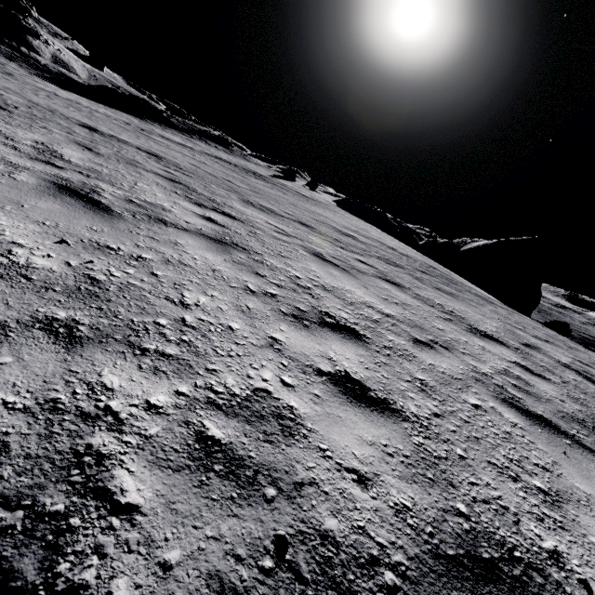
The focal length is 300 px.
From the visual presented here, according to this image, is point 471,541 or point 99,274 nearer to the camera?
point 471,541

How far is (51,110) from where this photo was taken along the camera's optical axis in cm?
998

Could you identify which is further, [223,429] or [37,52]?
[37,52]

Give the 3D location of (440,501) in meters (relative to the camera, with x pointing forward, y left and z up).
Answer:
(1.61, -0.77, -1.11)

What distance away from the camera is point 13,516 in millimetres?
893

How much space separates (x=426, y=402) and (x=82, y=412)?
241 centimetres

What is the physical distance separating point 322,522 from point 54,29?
3581 inches

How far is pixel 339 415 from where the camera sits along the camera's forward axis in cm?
192

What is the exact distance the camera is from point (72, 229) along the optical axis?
9.04 ft

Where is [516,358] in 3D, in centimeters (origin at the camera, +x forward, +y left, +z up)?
(510, -375, -104)

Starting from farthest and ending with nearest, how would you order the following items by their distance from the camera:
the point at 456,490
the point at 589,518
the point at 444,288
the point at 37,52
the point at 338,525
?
the point at 37,52
the point at 444,288
the point at 589,518
the point at 456,490
the point at 338,525

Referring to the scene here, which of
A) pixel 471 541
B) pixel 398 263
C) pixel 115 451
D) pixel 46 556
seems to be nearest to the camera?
pixel 46 556

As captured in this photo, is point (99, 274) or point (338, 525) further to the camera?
point (99, 274)

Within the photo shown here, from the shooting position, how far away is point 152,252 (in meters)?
3.00

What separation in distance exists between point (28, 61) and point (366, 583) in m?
54.0

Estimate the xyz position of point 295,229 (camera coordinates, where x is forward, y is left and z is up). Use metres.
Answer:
(8.21, 0.06, 1.89)

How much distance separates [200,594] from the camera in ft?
2.97

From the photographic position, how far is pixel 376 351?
3039 mm

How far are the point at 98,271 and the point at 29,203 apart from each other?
140cm

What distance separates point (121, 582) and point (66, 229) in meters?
2.83

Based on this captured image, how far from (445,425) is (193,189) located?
287 inches

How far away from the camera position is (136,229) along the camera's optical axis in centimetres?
340

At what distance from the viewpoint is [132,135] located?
13664 millimetres
